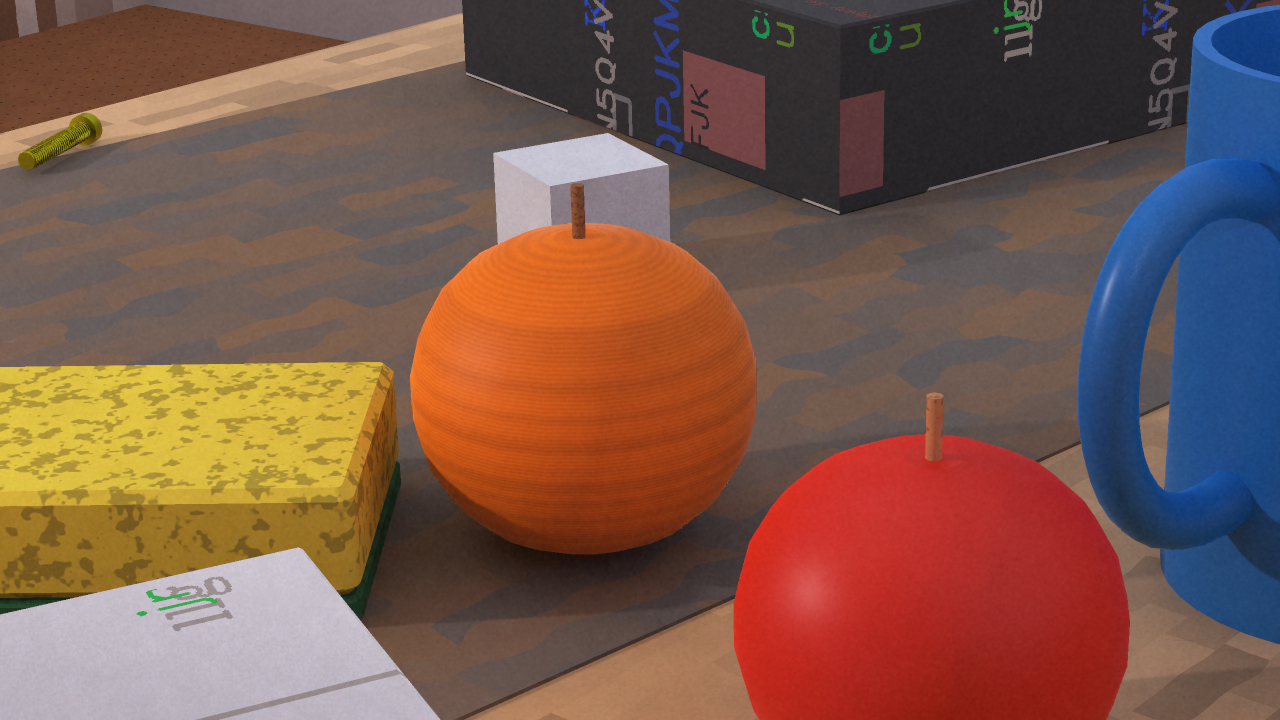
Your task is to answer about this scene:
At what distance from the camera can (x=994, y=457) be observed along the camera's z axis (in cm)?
35.8

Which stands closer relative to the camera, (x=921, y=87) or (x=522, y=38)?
(x=921, y=87)

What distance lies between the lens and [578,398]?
41.7 cm

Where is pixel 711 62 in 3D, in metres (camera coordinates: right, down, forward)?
(0.020, -0.084, 0.668)

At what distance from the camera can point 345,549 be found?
421 mm

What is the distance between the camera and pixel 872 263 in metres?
0.602

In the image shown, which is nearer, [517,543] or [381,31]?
[517,543]

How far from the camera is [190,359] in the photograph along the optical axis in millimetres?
551

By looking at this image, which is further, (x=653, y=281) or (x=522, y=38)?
(x=522, y=38)

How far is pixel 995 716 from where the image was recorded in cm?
33.8

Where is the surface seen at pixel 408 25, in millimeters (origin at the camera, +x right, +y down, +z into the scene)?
(-398, -576, 4054)

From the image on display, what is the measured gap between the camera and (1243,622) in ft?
1.370

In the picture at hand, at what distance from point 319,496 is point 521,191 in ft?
0.575

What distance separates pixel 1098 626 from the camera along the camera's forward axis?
0.346 metres

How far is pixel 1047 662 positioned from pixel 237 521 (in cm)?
15.3

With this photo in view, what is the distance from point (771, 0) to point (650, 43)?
0.056 metres

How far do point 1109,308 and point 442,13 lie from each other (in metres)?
3.688
